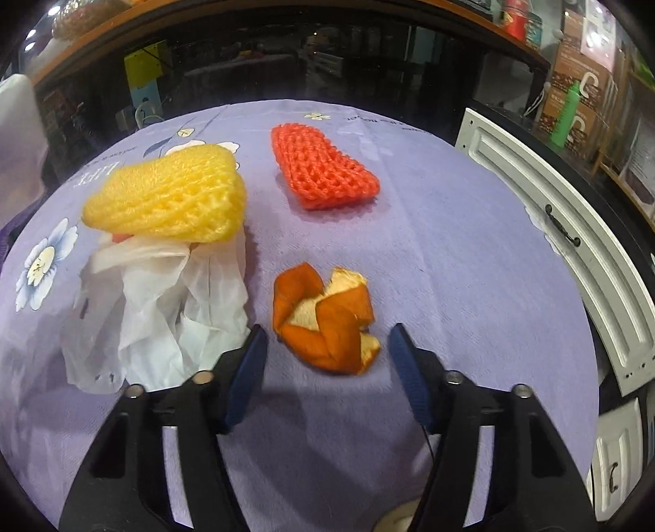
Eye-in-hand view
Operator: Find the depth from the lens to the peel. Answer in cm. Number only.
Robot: 10.4
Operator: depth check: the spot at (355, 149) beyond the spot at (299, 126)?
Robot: yes
